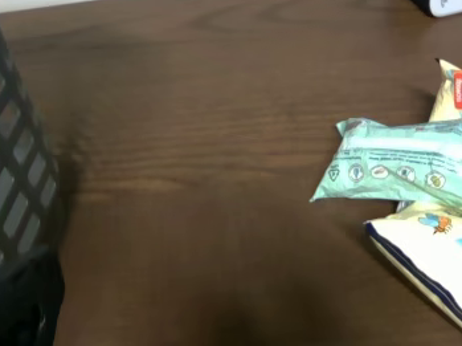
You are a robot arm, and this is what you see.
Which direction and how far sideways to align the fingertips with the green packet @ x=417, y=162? 10.2 cm to the right
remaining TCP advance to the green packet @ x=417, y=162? 17.2 cm
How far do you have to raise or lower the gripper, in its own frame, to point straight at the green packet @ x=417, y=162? 7.9 cm down
